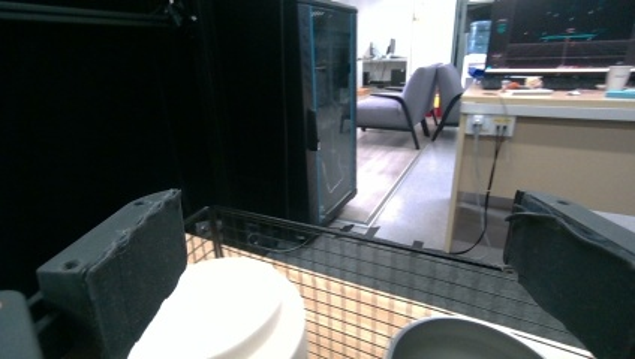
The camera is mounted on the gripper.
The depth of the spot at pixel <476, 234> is 1.68 m.
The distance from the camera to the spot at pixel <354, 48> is 1.77 m.
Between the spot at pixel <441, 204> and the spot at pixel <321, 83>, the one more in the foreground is the spot at pixel <321, 83>.
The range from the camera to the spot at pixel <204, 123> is 1.40 m.
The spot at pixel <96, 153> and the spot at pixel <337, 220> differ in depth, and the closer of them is the spot at pixel <96, 153>.
